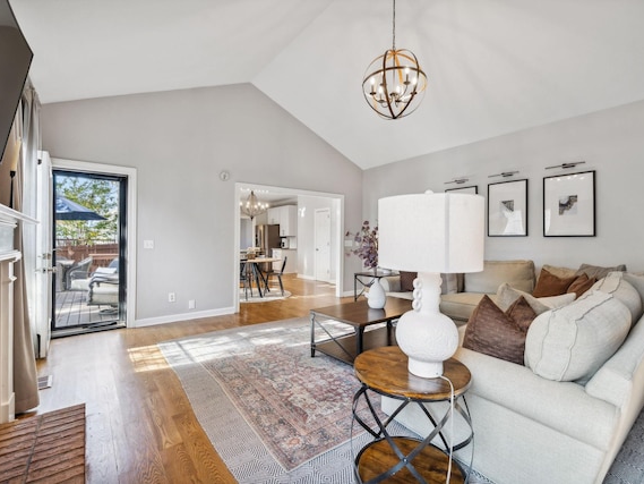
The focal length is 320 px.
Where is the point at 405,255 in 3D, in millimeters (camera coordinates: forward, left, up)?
(1334, -354, -57)

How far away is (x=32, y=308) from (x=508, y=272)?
5.13 m

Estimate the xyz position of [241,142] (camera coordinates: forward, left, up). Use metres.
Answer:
(5.13, 1.27, 1.58)

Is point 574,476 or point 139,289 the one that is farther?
point 139,289

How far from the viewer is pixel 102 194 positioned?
169 inches

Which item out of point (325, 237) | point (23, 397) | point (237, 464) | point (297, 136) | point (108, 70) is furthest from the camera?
point (325, 237)

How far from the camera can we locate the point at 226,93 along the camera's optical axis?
498 centimetres

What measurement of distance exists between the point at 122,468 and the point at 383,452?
1351 mm

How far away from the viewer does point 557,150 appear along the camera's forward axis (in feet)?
13.0

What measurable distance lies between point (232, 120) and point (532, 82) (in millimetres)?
4073

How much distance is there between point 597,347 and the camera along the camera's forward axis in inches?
50.2

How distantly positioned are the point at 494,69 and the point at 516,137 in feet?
3.91

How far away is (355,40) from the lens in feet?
13.0

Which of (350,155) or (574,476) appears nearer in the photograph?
(574,476)

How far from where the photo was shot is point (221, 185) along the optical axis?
4937mm

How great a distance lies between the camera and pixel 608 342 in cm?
133

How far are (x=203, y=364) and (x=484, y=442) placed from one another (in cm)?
245

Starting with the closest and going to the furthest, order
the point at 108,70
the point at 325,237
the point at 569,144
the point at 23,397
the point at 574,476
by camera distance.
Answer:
the point at 574,476 → the point at 23,397 → the point at 108,70 → the point at 569,144 → the point at 325,237

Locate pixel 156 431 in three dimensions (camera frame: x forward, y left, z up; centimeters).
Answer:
(202, 102, -117)

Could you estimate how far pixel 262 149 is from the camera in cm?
536

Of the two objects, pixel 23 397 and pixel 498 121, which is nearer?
pixel 23 397

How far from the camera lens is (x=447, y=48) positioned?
11.8 feet

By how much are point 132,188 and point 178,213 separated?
618mm
